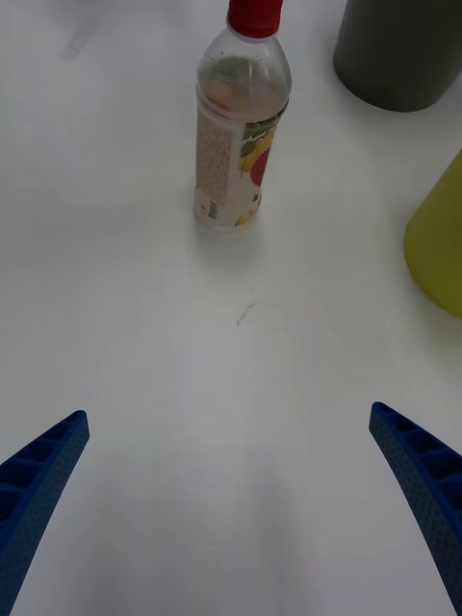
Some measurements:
Tell me which of the point at (317, 408) and the point at (55, 129) sits nearer to the lens. Answer in a sentence.
The point at (317, 408) is closest.
How far is the point at (447, 310) from where the picture was taken? Answer in a sentence.
It's roughly 375 mm from the lens.
I'd like the distance from the camera to the point at (417, 129). Tell me briefly.
About 468 mm from the camera.
From where the camera is, is the point at (348, 240) the more distant one compared to the point at (125, 543)? Write 1 for yes and 0 for no.
1
Report the depth value at the point at (326, 452). Answer in a sentence.
That's 316 mm.
how far the point at (317, 408) from the point at (348, 240)
Tell me briefly.
Estimated: 181 mm.
